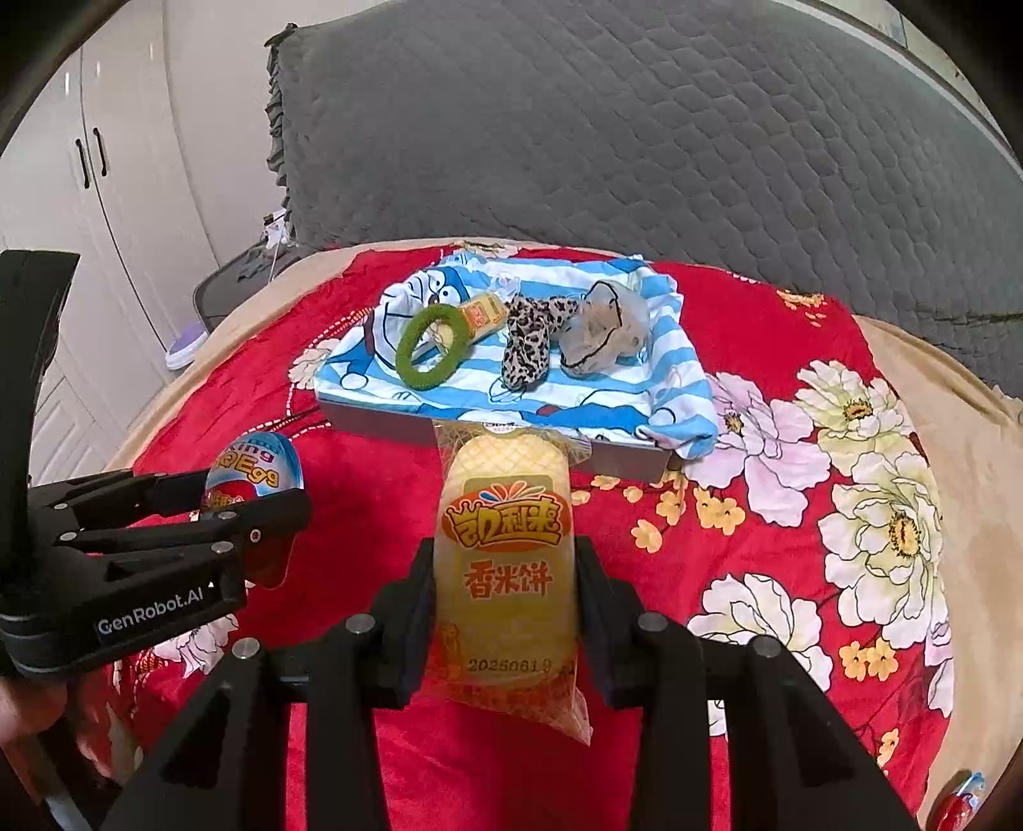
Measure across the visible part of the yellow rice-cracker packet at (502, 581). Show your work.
Real size ≈ 3.8 cm
Endpoints: (435, 579), (574, 585)
Apparent size = √((574 − 435)² + (585 − 579)²) = 139 px
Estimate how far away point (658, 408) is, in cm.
26.8
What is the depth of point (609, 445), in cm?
25.9
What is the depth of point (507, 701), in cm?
9.3
